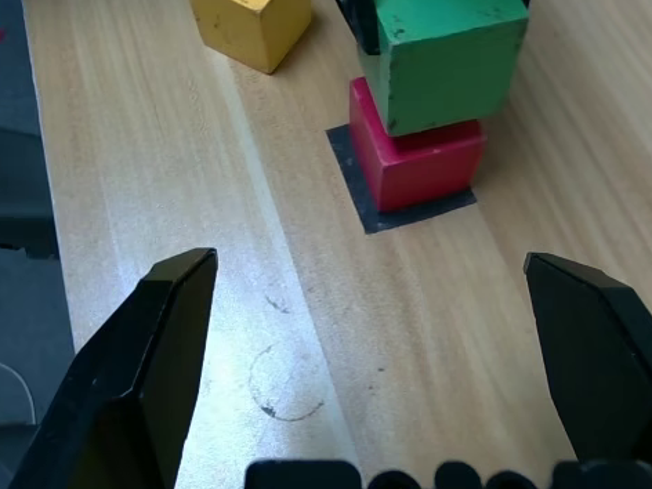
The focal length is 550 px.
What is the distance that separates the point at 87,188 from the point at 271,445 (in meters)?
0.135

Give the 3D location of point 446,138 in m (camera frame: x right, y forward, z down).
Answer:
(0.044, 0.198, -0.038)

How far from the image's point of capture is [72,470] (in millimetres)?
67

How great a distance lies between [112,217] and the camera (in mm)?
231

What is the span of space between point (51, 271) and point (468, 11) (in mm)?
1100

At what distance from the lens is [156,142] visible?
246 millimetres

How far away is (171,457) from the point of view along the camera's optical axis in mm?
94

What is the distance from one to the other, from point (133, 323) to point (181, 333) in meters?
0.011

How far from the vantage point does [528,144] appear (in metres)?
0.242

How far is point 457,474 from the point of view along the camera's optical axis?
63 mm

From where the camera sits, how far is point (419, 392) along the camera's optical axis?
0.201 meters

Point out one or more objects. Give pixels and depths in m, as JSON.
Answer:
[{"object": "green block", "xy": [442, 35], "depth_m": 0.154}, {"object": "red block", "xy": [413, 165], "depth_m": 0.200}]

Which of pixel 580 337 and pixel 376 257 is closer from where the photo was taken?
pixel 580 337

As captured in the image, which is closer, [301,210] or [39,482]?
[39,482]

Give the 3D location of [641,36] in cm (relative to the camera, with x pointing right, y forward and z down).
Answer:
(15.3, 26.2, -10.1)

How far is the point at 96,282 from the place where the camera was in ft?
0.721

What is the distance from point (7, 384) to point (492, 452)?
1.046 meters

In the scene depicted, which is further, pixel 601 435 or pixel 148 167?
pixel 148 167
